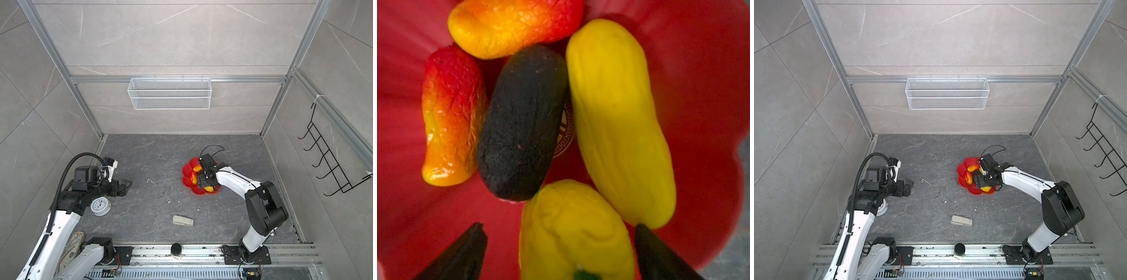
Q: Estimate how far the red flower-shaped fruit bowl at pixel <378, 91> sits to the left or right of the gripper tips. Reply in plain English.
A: About 111 mm left, I think.
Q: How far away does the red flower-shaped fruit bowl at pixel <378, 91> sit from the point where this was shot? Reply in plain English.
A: 105 mm, roughly.
